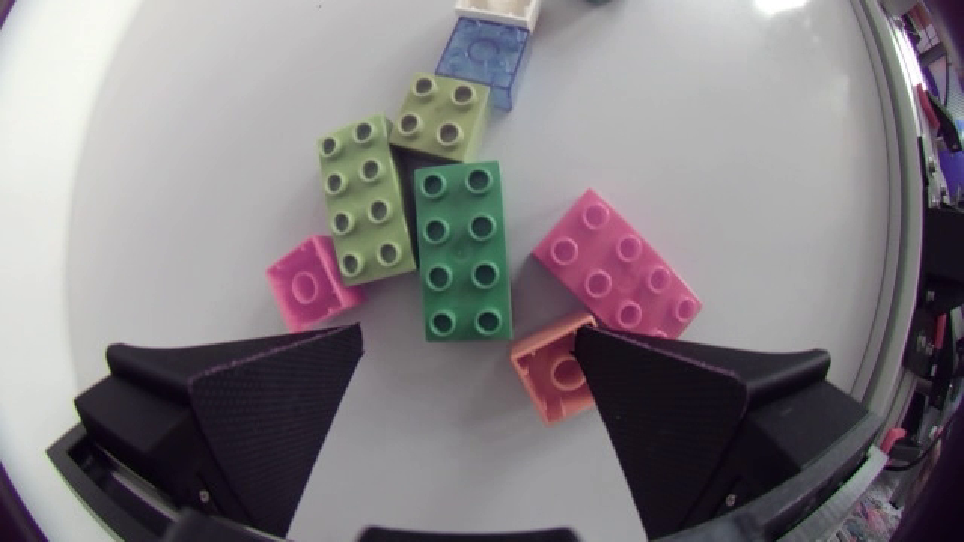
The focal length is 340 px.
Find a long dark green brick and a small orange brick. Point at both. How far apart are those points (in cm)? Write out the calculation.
Long dark green brick: at (461, 247), depth ≈ 11.6 cm
Small orange brick: at (550, 363), depth ≈ 11.4 cm
Offset across the image ≈ 5.2 cm
Depth offset = 11.6 - 11.4 = 0.2 cm
Straight-line distance = √(offset across the image² + depth offset²) = √(5.2² + 0.2²) = 5.2 cm
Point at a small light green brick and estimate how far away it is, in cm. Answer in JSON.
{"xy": [442, 116], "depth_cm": 11.9}
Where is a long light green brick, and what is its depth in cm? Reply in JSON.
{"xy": [365, 199], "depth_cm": 12.3}
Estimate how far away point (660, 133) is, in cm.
12.3
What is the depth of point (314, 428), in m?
0.078
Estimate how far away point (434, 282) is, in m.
0.117
